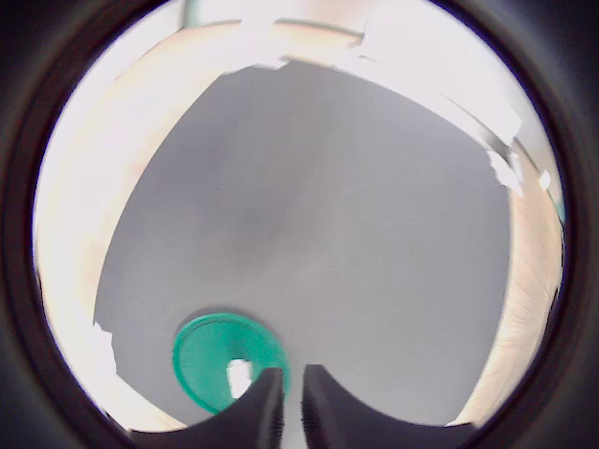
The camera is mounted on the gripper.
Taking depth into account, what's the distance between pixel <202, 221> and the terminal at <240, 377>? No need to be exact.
5 inches
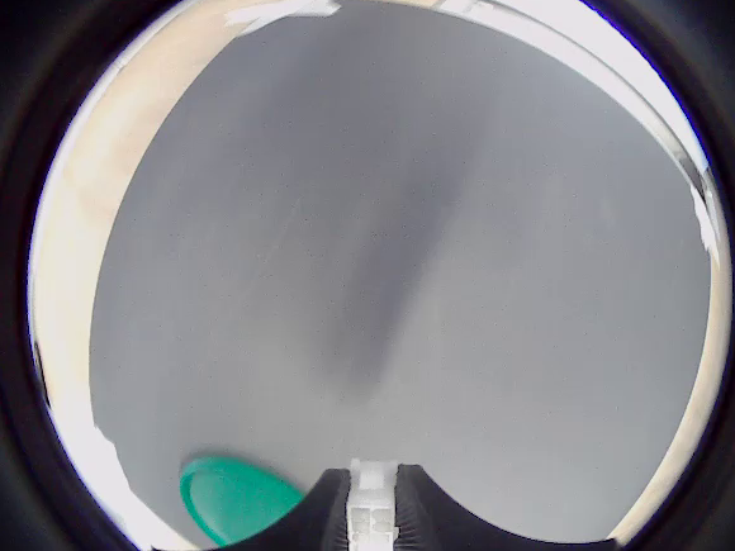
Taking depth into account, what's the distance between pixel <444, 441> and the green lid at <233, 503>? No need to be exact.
4 inches
